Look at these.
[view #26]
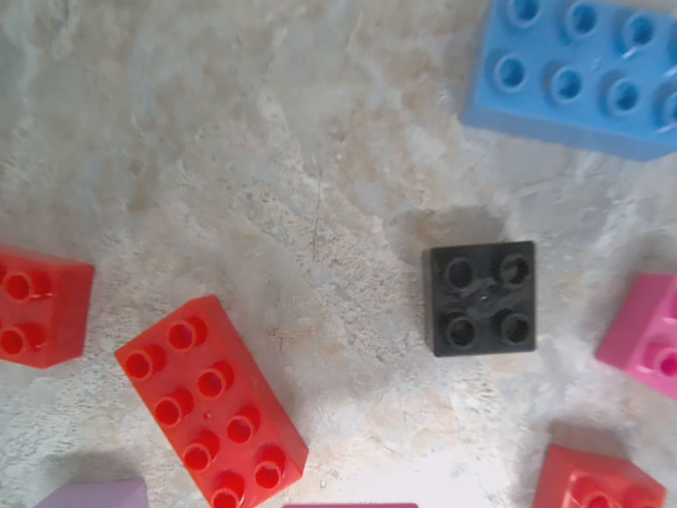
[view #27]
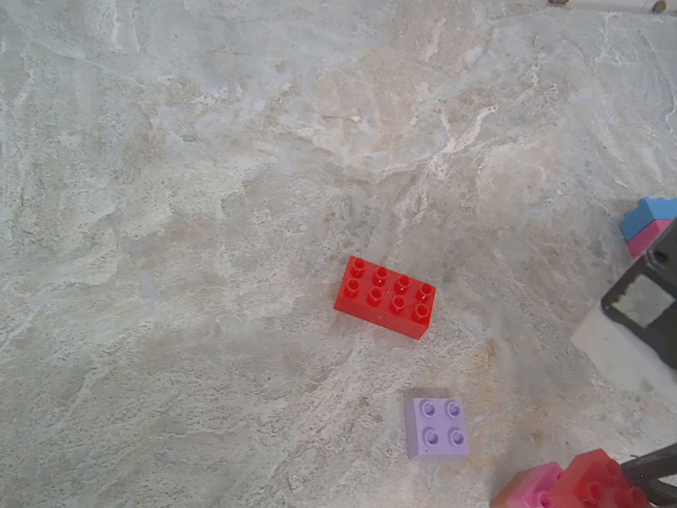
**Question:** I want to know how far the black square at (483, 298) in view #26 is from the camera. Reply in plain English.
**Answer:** The black square at (483, 298) in view #26 appears at a camera distance of 12.8 cm.

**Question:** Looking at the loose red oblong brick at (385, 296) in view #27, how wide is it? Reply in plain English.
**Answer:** The width across the loose red oblong brick at (385, 296) in view #27 works out to 3.5 cm.

